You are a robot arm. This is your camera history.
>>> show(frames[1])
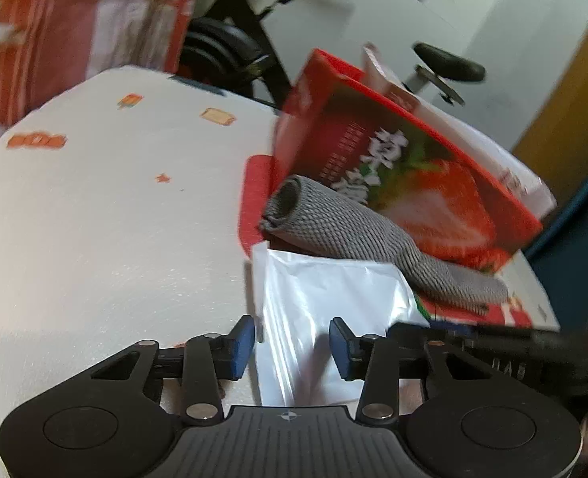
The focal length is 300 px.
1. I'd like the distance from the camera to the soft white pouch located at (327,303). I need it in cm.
18.8
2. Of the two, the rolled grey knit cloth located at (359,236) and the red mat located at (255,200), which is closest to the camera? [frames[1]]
rolled grey knit cloth
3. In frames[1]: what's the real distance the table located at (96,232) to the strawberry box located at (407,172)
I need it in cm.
24.1
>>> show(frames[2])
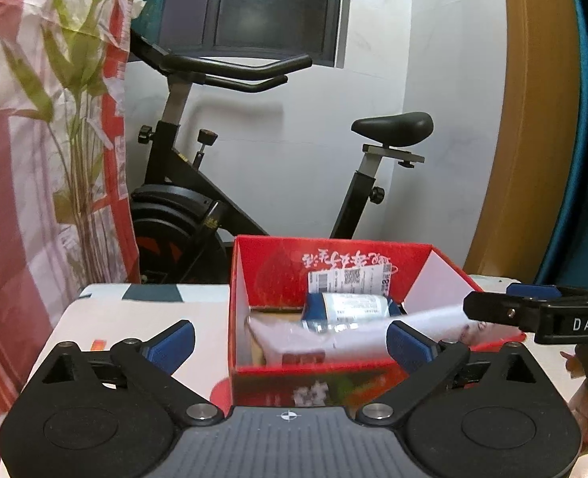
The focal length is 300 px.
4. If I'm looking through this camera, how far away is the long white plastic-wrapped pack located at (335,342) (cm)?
20.6
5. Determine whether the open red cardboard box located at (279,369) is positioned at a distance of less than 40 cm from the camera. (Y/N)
Y.
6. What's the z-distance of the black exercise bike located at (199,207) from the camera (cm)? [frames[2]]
80.2
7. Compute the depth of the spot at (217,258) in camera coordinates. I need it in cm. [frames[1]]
19.6
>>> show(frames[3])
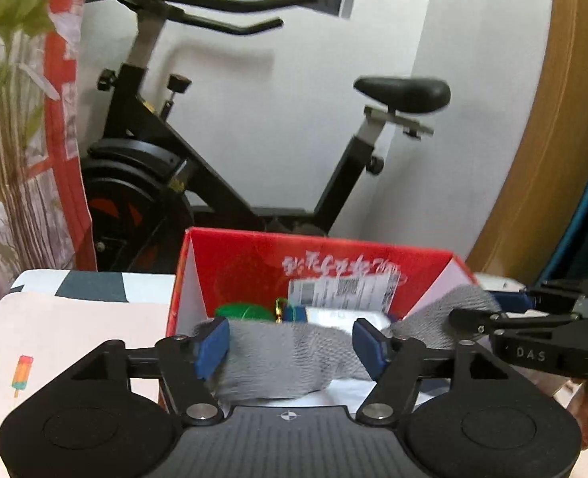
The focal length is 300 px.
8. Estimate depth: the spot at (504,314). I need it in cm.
17.2
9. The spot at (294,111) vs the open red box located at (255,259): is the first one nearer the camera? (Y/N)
N.
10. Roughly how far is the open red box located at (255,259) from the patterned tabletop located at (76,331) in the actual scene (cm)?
23.0
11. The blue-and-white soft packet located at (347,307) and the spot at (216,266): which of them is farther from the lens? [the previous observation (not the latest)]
spot at (216,266)
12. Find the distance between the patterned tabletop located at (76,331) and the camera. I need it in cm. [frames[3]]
26.3
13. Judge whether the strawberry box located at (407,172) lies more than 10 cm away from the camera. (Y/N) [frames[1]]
Y.
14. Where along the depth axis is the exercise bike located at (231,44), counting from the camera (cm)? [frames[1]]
68.4
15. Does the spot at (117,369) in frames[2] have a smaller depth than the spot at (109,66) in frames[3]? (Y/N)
Y.
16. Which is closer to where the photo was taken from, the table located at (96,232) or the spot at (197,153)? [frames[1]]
table located at (96,232)
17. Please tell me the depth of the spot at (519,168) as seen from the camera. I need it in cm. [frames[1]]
25.0
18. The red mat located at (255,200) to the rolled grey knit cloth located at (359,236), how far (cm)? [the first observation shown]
9.7
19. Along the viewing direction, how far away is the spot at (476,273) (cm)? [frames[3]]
59.2
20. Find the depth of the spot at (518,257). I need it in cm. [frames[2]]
67.5
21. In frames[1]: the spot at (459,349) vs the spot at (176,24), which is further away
spot at (176,24)
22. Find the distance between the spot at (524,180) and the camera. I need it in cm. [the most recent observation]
48.5
